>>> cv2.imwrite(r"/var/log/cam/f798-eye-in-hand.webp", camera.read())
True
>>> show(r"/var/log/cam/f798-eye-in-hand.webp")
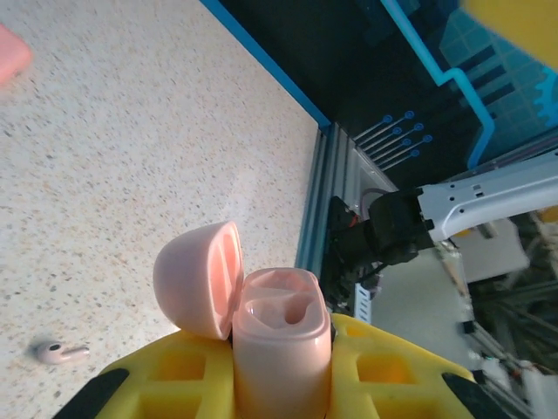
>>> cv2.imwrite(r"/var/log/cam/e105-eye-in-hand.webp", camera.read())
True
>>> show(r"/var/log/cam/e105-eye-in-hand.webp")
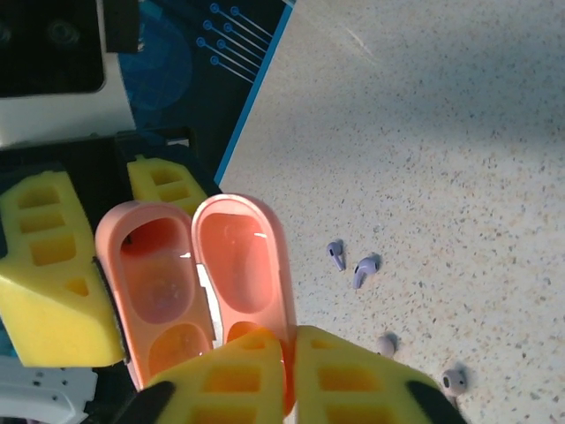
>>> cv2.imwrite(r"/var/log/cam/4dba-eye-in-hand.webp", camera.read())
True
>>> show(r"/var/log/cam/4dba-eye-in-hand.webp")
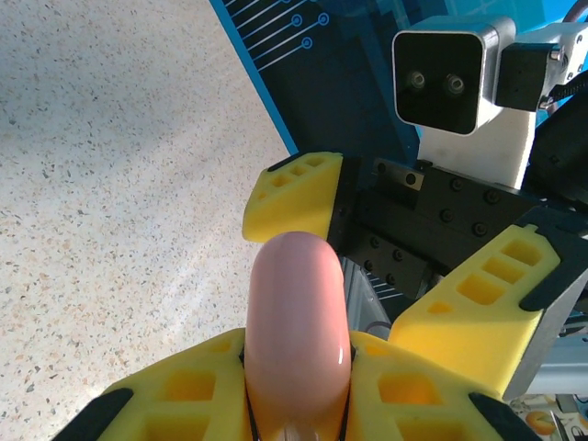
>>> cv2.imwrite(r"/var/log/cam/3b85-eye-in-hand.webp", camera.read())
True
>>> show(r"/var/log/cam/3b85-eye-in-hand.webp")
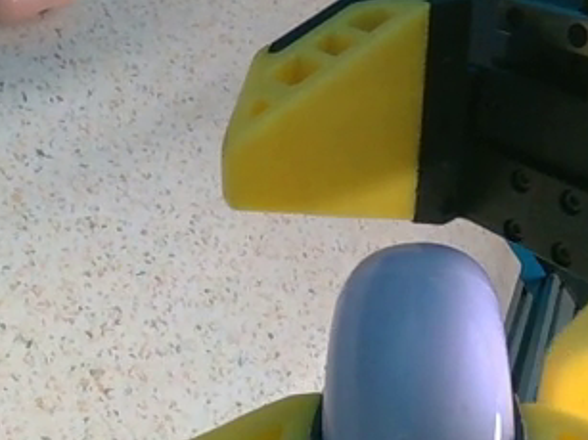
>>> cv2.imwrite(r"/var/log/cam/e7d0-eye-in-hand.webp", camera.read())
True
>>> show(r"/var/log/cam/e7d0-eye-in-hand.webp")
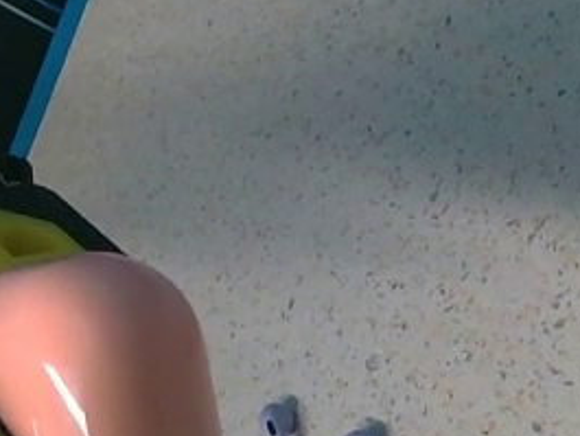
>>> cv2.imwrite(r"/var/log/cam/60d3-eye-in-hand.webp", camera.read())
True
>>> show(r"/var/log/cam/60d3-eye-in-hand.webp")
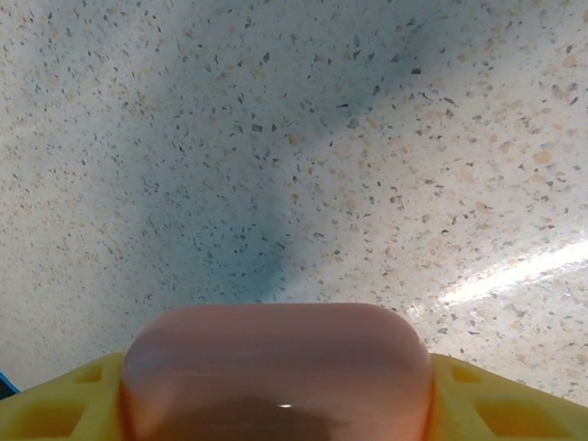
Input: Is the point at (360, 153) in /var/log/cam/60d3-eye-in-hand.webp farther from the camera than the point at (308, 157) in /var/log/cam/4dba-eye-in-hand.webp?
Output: no
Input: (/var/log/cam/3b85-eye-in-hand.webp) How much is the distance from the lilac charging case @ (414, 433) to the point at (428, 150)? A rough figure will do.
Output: 13 cm
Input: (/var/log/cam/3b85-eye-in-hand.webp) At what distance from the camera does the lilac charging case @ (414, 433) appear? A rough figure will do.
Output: 7 cm
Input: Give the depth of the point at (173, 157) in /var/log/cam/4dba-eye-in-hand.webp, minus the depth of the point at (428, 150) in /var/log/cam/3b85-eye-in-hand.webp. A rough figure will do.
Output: 16 cm
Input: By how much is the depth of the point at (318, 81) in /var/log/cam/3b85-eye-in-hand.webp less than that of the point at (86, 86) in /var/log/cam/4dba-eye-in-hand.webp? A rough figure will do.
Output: 12 cm
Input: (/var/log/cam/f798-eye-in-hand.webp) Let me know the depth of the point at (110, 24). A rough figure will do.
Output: 38 cm
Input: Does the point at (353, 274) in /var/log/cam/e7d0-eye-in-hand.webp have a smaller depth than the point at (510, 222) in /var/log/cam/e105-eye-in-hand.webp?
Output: no
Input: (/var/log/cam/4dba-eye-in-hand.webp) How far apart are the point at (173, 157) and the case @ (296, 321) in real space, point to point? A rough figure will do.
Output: 32 cm
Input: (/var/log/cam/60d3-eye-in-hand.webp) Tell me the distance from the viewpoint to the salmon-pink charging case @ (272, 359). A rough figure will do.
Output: 7 cm
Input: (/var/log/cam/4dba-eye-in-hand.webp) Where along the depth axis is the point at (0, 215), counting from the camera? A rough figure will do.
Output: 20 cm
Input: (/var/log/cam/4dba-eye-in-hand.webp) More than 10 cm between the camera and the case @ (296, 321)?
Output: no
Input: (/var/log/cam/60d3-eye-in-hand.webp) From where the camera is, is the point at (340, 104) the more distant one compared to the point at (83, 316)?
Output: no
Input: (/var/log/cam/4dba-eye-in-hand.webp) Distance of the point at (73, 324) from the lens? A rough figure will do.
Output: 22 cm
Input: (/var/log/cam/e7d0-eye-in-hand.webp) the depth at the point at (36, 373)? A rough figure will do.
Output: 10 cm
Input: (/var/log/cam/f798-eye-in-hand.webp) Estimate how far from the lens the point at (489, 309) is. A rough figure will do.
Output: 333 cm
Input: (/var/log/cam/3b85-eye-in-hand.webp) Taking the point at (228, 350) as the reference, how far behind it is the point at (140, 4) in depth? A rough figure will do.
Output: 7 cm
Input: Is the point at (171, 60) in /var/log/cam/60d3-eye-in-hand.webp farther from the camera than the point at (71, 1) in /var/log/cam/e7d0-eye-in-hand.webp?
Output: no
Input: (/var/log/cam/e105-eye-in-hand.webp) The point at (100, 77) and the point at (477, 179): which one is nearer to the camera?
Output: the point at (100, 77)
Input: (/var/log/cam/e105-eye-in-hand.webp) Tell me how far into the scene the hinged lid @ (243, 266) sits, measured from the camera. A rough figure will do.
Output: 9 cm
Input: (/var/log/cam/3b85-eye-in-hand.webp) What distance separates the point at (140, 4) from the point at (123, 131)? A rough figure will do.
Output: 10 cm
